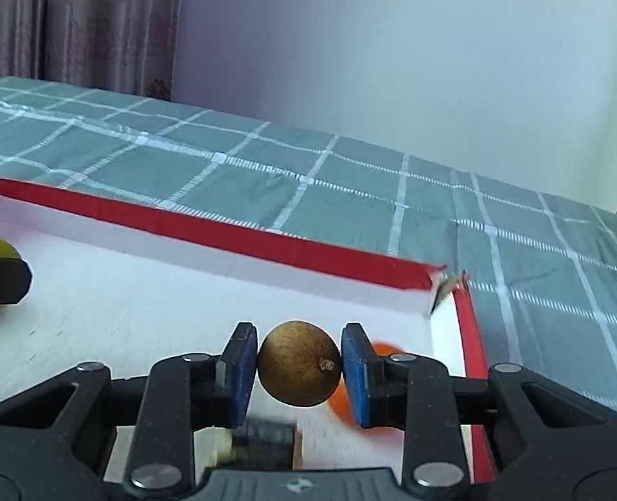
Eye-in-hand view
[request] Determine the distance from pixel (x=301, y=146) to pixel (x=545, y=131). Report lengths in inches.
[reply] 26.2
[request] am i right that pixel (x=457, y=284) is further from camera than pixel (x=398, y=102)
(Y/N)
[reply] N.
[request] Which is the far one, pixel (x=391, y=388) or pixel (x=51, y=58)?
[reply] pixel (x=51, y=58)
[request] is pixel (x=332, y=70) behind pixel (x=545, y=131) depth-wise
(Y/N)
[reply] Y.
[request] camera to pixel (x=301, y=146) distance pls
Report lengths in inches.
[reply] 21.7
[request] For the log: distance between pixel (x=457, y=284) and pixel (x=398, y=102)? Report lengths in inches.
[reply] 34.5
